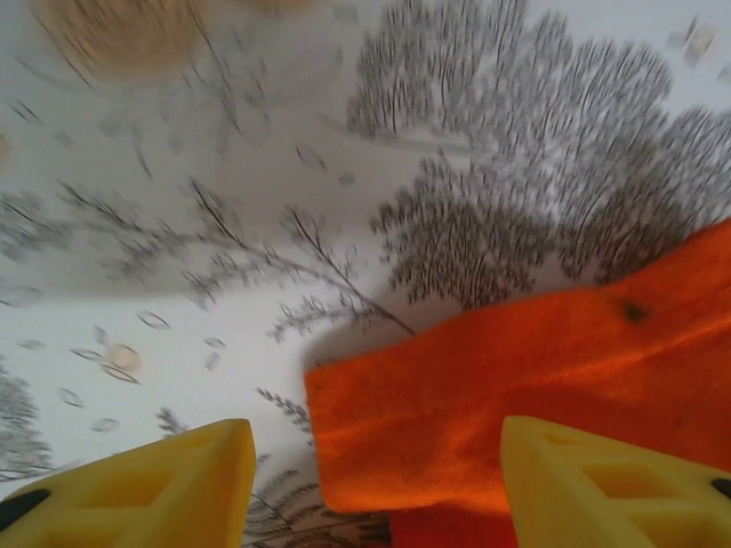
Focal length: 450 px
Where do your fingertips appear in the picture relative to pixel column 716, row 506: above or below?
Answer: In the picture, the fingertips are above pixel column 716, row 506.
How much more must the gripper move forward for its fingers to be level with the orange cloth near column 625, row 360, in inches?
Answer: 1.0 in more.
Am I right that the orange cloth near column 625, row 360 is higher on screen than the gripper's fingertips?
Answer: Yes.
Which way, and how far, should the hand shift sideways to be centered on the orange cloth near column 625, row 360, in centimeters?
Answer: From here, 6.5 cm right.
